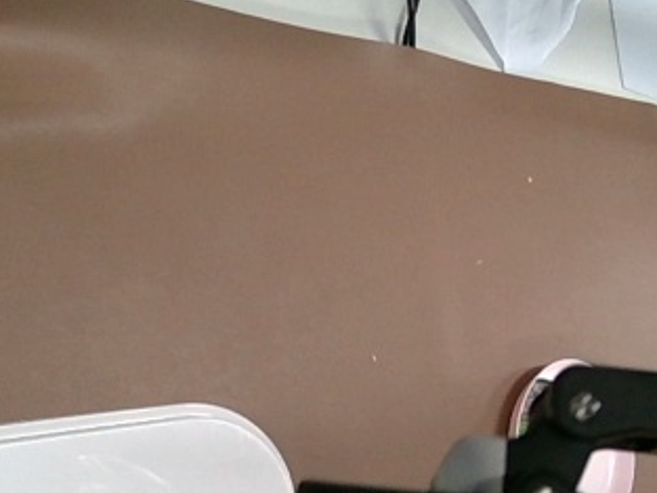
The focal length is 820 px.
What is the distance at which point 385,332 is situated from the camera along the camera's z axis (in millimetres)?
692

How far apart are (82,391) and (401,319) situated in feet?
0.926

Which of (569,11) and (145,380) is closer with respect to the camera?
(145,380)

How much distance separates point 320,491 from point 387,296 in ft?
1.709

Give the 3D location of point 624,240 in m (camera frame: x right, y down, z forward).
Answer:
(0.339, -0.007, 0.920)

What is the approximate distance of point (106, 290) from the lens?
563mm

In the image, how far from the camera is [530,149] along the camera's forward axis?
85.7cm

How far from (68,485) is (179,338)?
21.7 cm

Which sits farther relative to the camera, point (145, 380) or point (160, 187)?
point (160, 187)

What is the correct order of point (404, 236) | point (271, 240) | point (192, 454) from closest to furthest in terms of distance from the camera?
1. point (192, 454)
2. point (271, 240)
3. point (404, 236)

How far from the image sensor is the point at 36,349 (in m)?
0.528

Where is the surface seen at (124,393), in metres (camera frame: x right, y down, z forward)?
(-0.138, 0.101, 0.553)

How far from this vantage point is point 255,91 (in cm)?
67.2

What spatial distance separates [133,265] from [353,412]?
0.694ft

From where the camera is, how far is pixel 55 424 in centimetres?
37.9

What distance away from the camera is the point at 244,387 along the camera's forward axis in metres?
0.605

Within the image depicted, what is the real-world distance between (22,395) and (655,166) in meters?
0.783

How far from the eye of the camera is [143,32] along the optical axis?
2.058 ft

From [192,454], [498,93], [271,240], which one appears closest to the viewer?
[192,454]

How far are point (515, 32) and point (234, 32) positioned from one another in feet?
1.157

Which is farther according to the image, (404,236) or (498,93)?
(498,93)

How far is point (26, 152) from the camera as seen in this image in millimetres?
556

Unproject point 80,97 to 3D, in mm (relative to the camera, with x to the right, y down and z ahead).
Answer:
(-169, -100, 584)
